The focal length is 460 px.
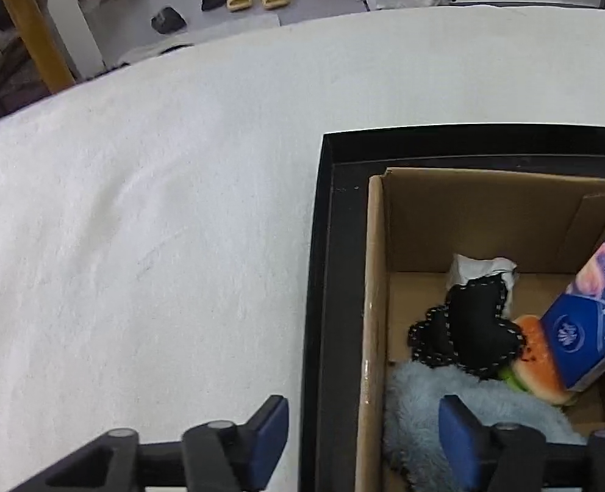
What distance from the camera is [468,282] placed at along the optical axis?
24.4 centimetres

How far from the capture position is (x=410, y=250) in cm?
27.0

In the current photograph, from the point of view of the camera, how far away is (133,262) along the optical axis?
378mm

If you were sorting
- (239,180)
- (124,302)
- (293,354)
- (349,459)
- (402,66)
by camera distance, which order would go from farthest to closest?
1. (402,66)
2. (239,180)
3. (124,302)
4. (293,354)
5. (349,459)

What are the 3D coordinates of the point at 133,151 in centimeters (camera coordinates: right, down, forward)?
(-19.2, -10.9, 48.1)

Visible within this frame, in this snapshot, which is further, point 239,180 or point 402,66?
point 402,66

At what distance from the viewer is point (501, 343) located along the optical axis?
21.6 cm

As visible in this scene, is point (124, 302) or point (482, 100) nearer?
point (124, 302)

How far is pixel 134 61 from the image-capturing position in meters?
1.557

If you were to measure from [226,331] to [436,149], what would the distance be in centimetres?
22.0

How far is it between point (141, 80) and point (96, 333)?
0.391m

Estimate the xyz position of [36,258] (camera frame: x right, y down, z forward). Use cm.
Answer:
(-28.0, 0.5, 41.7)

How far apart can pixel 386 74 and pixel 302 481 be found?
0.418m

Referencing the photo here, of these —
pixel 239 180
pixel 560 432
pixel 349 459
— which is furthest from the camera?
pixel 239 180

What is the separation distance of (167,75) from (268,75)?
0.515ft

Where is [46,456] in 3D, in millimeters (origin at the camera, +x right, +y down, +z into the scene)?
(-204, 152, 281)

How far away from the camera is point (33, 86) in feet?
3.857

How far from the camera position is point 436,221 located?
0.810 feet

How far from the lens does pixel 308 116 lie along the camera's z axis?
0.450 m

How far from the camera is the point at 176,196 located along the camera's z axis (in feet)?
1.369

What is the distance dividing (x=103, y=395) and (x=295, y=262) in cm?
17.8

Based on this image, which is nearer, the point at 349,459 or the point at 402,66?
the point at 349,459

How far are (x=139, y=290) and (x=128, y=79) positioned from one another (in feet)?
1.252
